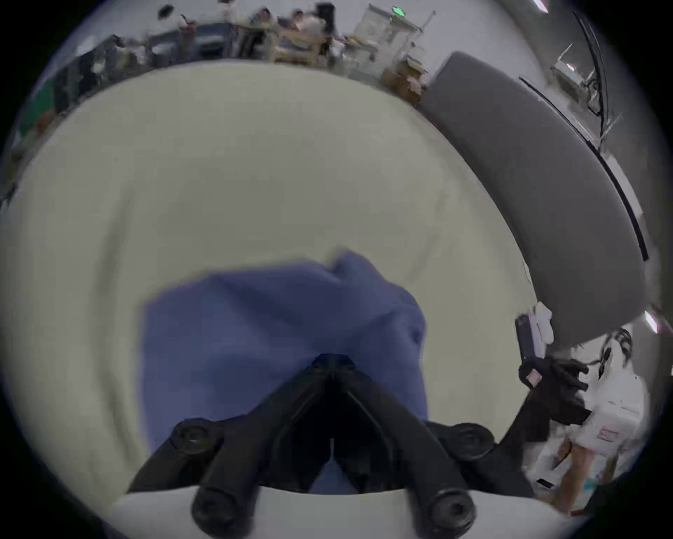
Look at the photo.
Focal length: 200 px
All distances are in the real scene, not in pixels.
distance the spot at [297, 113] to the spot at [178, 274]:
40.6 centimetres
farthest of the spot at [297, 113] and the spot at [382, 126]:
the spot at [382, 126]
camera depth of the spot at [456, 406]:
19.6 centimetres
